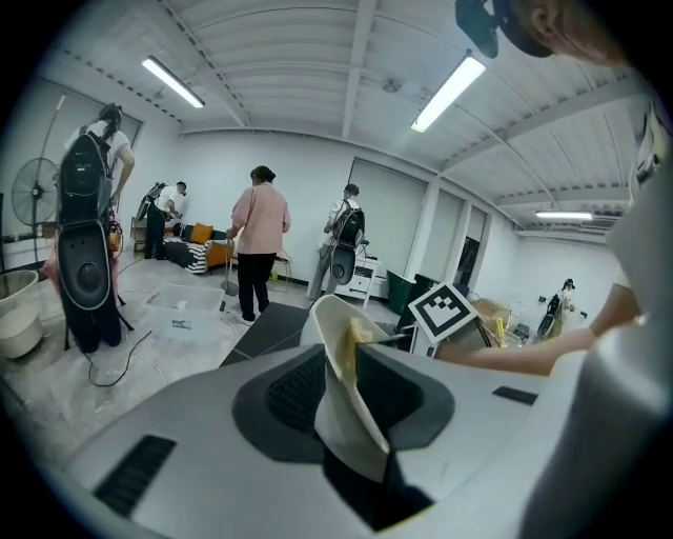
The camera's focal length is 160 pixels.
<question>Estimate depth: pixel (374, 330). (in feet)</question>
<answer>1.1</answer>
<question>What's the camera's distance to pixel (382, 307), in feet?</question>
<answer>8.8</answer>
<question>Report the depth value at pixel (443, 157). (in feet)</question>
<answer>7.3</answer>
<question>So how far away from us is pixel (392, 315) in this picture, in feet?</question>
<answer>8.1</answer>
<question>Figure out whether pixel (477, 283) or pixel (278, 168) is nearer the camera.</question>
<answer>pixel (278, 168)</answer>
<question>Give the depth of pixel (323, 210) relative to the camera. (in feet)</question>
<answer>8.8</answer>
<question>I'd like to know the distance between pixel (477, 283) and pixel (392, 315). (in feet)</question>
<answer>8.0</answer>
